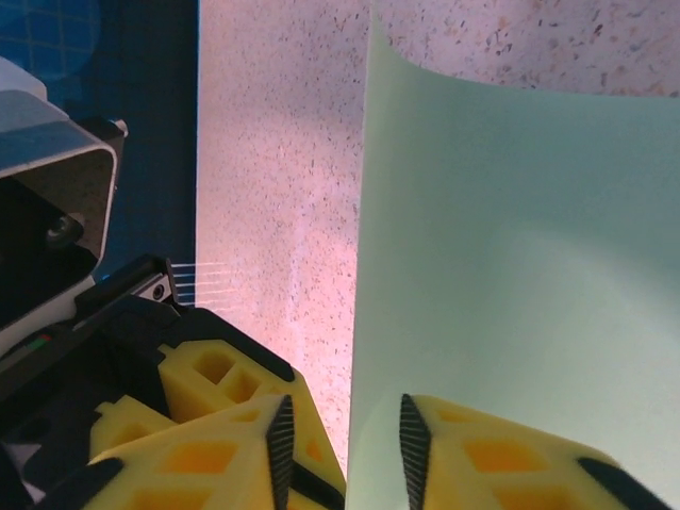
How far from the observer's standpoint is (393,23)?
199 millimetres

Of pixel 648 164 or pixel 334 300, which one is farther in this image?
pixel 334 300

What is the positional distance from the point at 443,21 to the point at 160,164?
23.18 inches

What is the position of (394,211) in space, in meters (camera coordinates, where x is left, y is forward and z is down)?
(-0.027, 0.205, -0.021)

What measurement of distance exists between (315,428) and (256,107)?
32.5 cm

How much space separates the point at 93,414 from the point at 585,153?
0.15 metres

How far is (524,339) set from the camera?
144 mm

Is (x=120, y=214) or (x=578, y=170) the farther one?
(x=120, y=214)

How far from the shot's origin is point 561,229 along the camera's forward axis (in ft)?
0.43

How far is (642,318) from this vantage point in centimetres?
11.1

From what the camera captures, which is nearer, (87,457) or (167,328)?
(87,457)

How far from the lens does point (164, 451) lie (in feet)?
0.21

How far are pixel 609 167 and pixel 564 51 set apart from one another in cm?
3.9

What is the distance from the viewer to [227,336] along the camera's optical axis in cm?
13.0

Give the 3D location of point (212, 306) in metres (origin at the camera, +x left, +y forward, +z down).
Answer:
(0.180, 0.586, 0.072)

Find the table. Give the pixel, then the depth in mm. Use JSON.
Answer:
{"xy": [276, 160], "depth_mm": 342}

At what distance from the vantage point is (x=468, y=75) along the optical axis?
0.16 meters

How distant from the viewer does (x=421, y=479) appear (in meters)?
0.07
